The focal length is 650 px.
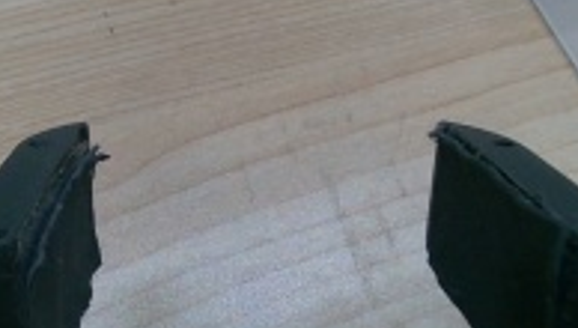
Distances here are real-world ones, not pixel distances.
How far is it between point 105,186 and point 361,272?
0.06 metres

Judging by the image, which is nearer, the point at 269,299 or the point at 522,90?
the point at 269,299

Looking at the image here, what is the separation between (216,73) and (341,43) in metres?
0.04

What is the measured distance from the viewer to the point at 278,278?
0.15m

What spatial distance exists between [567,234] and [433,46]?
0.11 metres

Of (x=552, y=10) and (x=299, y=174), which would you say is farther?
(x=552, y=10)

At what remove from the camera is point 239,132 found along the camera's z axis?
0.16 metres

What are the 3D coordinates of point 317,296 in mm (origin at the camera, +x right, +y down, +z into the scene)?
(6, 29, 148)

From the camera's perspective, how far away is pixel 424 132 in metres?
0.17

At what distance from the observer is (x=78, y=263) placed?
90mm

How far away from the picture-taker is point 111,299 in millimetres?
143

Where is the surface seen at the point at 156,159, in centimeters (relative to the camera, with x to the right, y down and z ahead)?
(-3.3, -0.1, 15.8)

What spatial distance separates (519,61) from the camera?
178 mm

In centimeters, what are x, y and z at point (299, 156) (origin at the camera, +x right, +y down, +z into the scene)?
(0.2, -0.2, 16.1)

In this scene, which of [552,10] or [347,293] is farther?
[552,10]

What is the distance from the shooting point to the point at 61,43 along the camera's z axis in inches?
6.65

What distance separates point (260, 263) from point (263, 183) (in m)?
0.02

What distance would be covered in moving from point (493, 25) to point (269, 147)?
0.233ft

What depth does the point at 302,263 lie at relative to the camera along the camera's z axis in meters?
0.15

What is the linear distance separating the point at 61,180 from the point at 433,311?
0.310 feet

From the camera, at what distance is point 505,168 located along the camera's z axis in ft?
0.29
